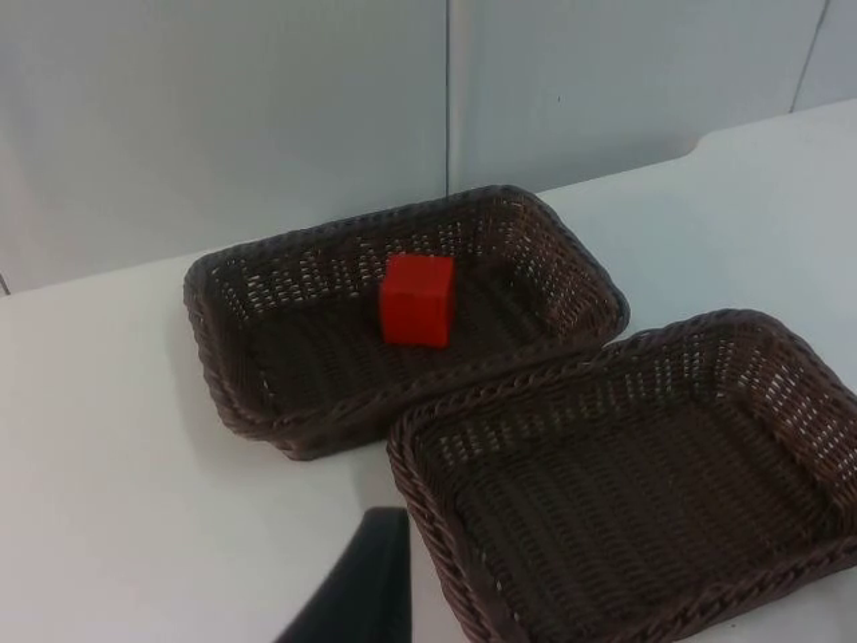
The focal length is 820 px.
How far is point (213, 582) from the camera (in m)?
0.50
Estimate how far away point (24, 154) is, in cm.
60.0
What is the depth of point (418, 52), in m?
0.67
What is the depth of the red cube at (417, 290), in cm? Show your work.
Actual size ≈ 6.5 cm
Opposite edges: (417, 255), (417, 343)
Size in pixels = 343 − 255 = 88 px
Depth = focal length × actual size / size in pixels = 820 × 6.5 / 88 = 60.6 cm
